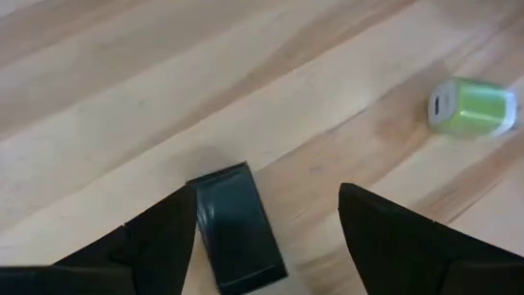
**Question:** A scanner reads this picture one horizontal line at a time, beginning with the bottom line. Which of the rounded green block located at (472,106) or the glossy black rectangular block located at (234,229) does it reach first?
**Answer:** the glossy black rectangular block

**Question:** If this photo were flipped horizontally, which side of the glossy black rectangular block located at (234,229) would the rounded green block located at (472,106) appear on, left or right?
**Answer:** left

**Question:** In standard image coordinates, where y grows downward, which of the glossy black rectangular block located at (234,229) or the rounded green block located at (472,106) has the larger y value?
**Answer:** the glossy black rectangular block

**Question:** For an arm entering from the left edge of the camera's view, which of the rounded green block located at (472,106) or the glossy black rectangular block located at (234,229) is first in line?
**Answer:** the glossy black rectangular block

